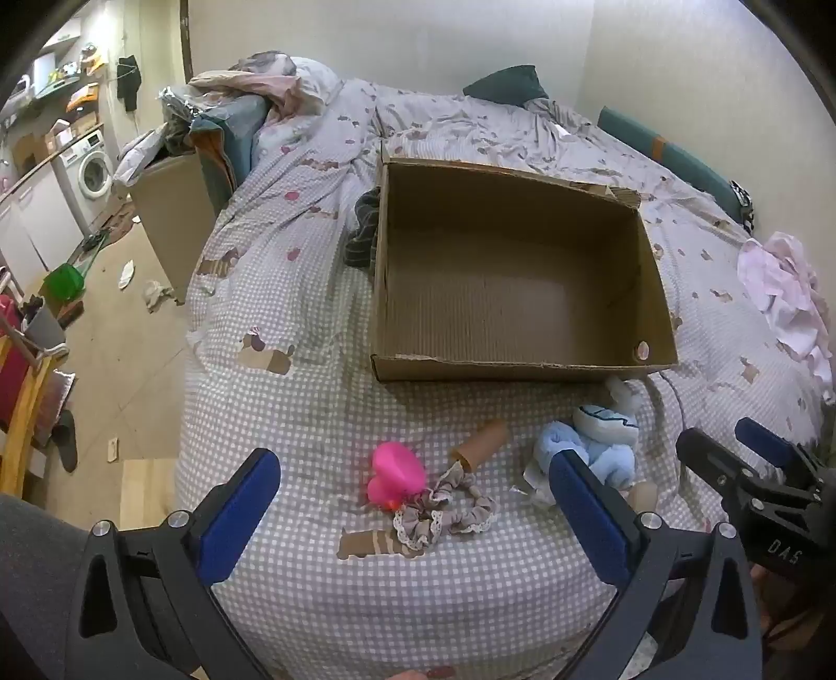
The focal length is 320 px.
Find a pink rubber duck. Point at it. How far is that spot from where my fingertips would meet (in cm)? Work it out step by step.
Where the fingertips would meet: pixel (413, 439), depth: about 13.1 cm
Pink rubber duck: pixel (395, 476), depth: about 21.1 cm
Ahead = object depth - fingertip depth = 21.1 - 13.1 = 8.0 cm
Right of the fingertips: about -1.3 cm
Down from the fingertips: about 4.8 cm
Distance = sqrt(ahead^2 + right^2 + down^2) = sqrt(8.0^2 + (-1.3)^2 + 4.8^2) = 9.4 cm
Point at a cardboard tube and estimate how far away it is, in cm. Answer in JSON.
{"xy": [481, 443], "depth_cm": 25.4}
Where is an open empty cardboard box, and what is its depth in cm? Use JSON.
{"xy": [512, 272], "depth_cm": 35.2}
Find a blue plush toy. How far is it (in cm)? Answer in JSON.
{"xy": [601, 434], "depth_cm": 22.4}
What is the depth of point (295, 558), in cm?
18.6
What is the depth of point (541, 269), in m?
0.356
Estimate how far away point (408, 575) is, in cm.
18.3
